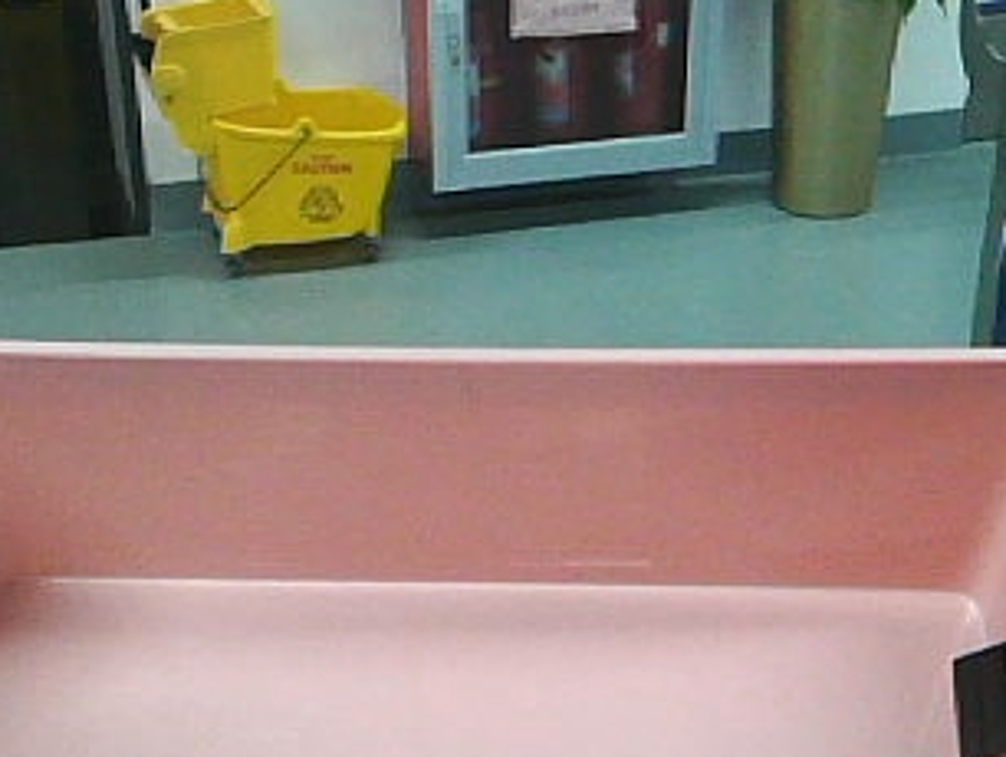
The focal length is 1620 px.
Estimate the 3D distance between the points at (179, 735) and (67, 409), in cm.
9.7
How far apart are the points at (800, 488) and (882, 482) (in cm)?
2.3
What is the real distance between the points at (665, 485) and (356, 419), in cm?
8.9
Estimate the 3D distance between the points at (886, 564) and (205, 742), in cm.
20.3
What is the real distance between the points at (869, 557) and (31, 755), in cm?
24.6
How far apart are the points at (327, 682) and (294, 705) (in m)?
0.01
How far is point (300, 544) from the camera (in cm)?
47.3
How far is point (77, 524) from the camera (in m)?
0.46
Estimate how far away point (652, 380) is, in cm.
42.2
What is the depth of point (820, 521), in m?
0.47
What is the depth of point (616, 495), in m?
0.46
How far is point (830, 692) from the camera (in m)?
0.47
